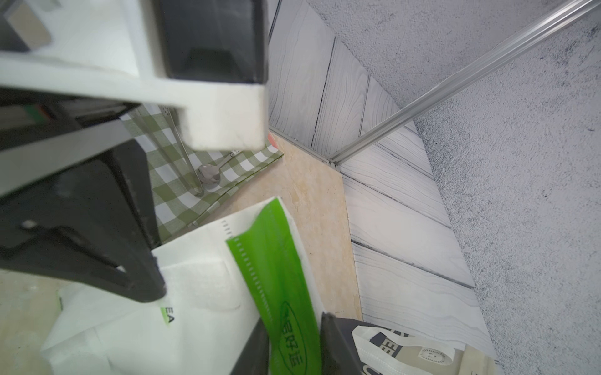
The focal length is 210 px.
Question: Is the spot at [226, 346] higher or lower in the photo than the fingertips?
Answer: lower

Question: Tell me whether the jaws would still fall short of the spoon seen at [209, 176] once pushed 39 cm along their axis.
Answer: no

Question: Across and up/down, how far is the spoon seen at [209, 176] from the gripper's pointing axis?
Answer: left by 0.145 m and down by 0.035 m

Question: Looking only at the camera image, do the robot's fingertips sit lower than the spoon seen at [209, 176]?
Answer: yes

